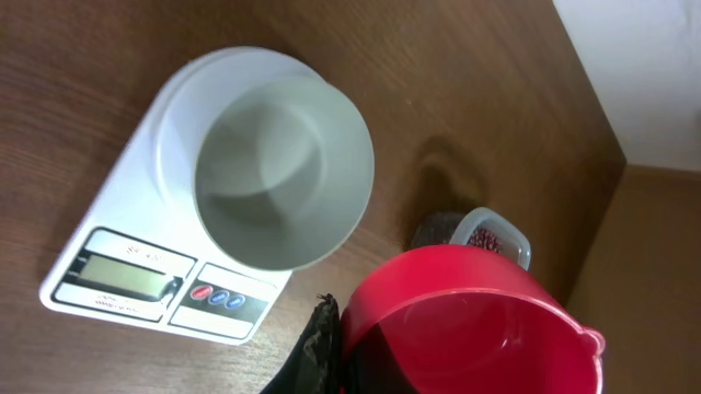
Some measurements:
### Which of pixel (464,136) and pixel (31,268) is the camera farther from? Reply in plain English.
Of pixel (464,136) and pixel (31,268), the one farther from the camera is pixel (464,136).

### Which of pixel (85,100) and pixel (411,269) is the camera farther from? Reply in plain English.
Of pixel (85,100) and pixel (411,269), the one farther from the camera is pixel (85,100).

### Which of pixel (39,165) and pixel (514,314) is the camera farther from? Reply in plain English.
Of pixel (39,165) and pixel (514,314), the one farther from the camera is pixel (39,165).

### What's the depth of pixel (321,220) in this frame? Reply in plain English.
Along the camera's viewing axis, pixel (321,220) is 26.4 cm out.

